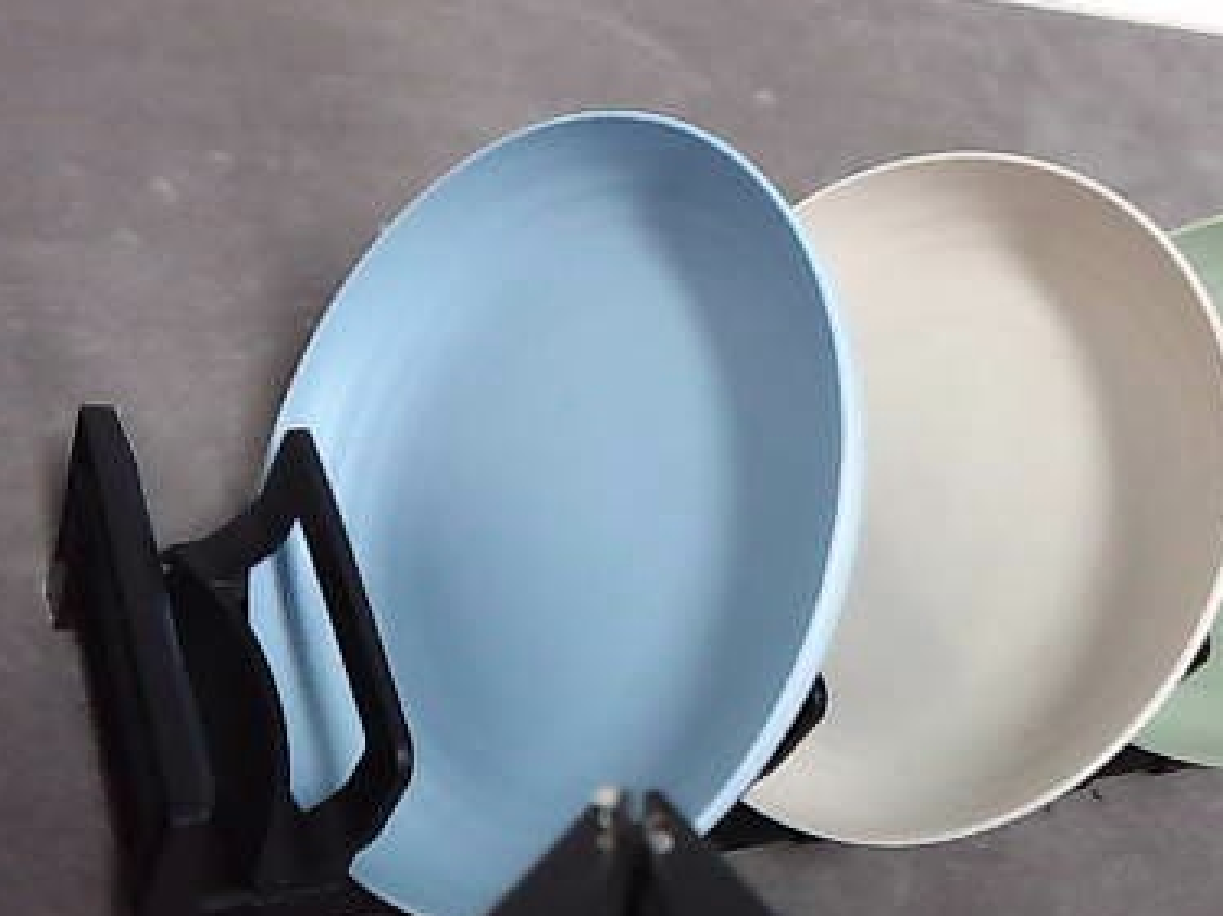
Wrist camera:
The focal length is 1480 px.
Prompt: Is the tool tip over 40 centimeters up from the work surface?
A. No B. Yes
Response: A

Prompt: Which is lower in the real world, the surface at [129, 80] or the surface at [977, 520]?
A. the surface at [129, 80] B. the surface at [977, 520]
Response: A

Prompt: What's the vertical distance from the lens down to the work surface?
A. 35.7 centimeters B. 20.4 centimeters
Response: A

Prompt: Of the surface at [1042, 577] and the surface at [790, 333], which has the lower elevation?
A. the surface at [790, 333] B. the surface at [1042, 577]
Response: B

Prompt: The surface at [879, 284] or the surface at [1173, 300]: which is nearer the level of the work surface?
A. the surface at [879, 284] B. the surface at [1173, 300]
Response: A

